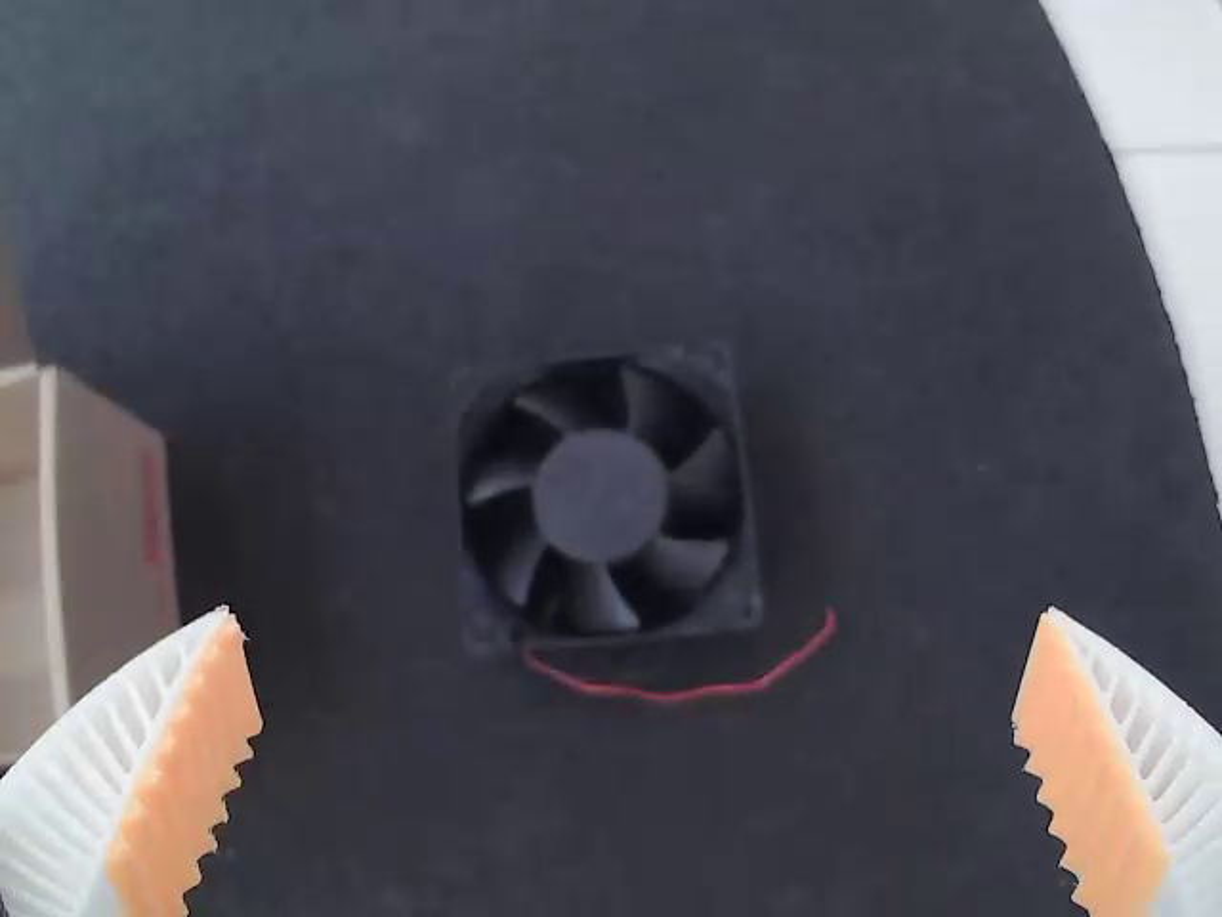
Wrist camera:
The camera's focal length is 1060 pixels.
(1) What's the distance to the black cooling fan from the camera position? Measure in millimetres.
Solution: 328 millimetres.
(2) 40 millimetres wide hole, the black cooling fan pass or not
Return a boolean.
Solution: False
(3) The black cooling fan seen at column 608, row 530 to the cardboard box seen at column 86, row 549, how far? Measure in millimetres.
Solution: 171 millimetres.
